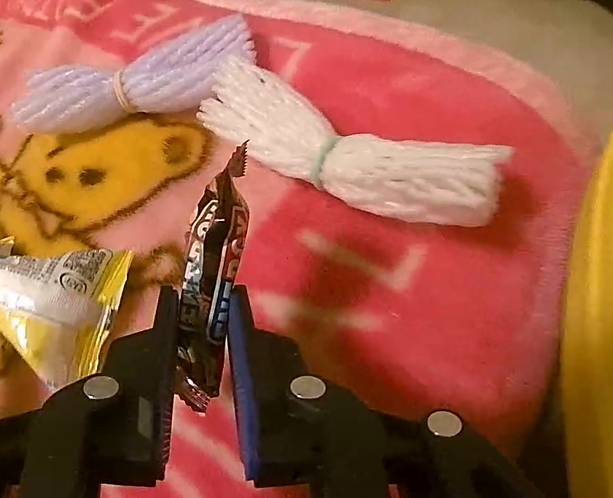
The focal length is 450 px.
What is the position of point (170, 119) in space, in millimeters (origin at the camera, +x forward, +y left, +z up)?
(237, 75, 73)

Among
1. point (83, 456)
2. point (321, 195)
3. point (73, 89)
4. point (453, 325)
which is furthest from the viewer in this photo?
point (73, 89)

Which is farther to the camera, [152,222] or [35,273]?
[152,222]

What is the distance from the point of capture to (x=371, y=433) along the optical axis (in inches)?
2.92

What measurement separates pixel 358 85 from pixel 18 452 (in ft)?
0.702

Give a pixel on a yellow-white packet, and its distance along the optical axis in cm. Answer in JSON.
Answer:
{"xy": [52, 310], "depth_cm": 15.5}

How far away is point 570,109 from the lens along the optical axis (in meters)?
0.215

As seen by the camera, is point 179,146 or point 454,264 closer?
point 454,264

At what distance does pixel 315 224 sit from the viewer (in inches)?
7.28

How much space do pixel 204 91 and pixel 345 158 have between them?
9.3 centimetres

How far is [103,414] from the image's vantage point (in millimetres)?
71

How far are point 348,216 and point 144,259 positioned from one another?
9.0 centimetres

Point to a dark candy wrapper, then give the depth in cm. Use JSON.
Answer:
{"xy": [210, 265], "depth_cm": 11.6}

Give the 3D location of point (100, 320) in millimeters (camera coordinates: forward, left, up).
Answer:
(169, 83, -31)

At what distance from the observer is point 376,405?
147mm

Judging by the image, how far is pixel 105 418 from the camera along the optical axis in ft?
0.236

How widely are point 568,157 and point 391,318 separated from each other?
0.414 ft

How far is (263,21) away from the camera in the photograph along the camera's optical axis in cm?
26.5

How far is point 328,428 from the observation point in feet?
0.243

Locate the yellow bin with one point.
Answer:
(593, 294)
